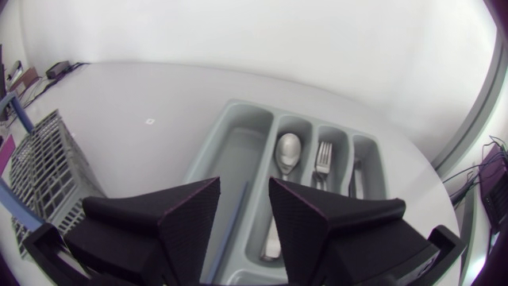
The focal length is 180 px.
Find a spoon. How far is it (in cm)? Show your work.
Location: (288, 149)
Edge pixels: (288, 133), (288, 174)
Apparent span = 174 − 133 = 41 px
Physical span ≈ 6.7 cm
Depth = focal length × physical span ÷ apparent span = 180 × 6.7 ÷ 41 = 29.4 cm
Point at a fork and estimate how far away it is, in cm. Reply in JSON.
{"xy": [323, 158], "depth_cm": 28.7}
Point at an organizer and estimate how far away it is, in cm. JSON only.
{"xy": [235, 157], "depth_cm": 29.1}
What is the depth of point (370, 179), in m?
0.249
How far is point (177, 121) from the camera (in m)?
0.347
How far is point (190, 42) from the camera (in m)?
0.493
